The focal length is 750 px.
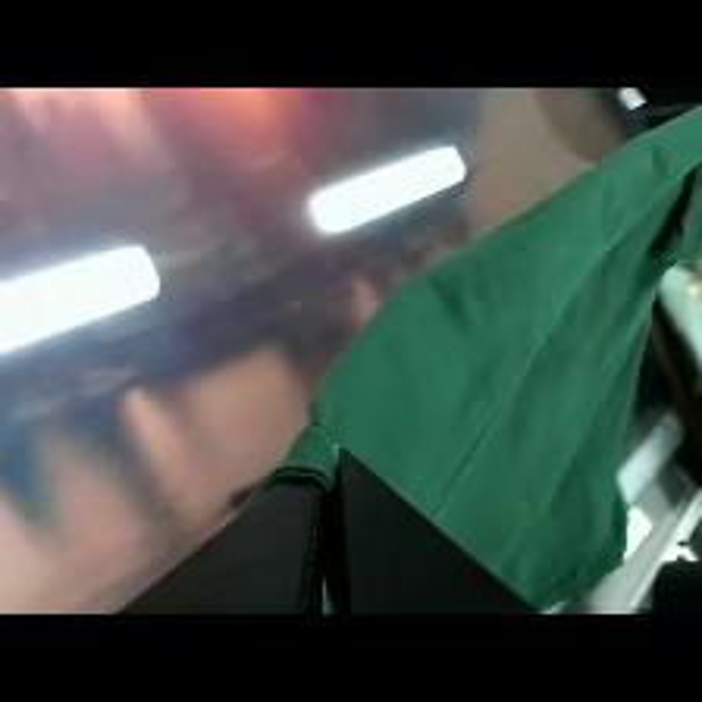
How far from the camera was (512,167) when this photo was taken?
0.847 metres

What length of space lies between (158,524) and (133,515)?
0.061 feet

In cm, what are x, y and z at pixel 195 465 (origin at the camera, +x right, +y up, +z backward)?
(-9.0, -7.0, -51.8)

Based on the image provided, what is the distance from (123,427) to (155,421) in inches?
0.90

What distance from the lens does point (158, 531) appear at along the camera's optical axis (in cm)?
49.0

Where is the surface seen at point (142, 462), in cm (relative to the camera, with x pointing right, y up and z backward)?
(-12.1, -6.5, -49.4)

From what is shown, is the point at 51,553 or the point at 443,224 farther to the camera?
the point at 443,224

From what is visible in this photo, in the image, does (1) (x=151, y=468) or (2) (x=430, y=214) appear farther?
(2) (x=430, y=214)

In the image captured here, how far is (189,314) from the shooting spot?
0.541 m

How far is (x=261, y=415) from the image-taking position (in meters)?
0.559

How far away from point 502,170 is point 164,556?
57.0 centimetres

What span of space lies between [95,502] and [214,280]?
0.608 feet

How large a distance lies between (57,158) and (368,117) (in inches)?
12.48

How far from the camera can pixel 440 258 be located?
0.735 meters

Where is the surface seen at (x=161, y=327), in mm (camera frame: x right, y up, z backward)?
(-115, 25, -524)

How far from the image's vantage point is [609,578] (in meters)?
0.788

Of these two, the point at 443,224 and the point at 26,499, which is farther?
the point at 443,224

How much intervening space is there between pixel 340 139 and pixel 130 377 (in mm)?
312

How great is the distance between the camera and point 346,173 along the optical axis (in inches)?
26.60

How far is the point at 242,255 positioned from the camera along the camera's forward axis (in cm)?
58.2

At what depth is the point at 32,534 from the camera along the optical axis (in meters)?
0.441
